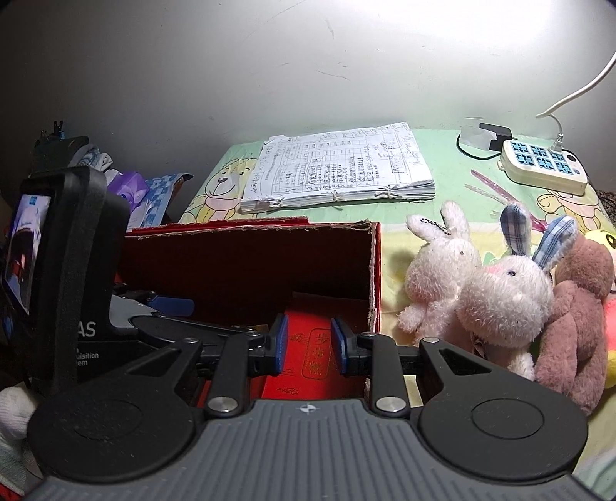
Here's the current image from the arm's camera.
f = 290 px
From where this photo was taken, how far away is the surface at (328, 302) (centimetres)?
About 27 centimetres.
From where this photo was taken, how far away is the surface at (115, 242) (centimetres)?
About 9 centimetres.
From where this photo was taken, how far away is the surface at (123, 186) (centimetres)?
About 53 centimetres.
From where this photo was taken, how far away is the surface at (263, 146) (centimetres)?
About 57 centimetres.
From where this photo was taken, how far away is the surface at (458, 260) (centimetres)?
About 24 centimetres.
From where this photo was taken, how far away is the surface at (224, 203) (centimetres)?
About 48 centimetres.
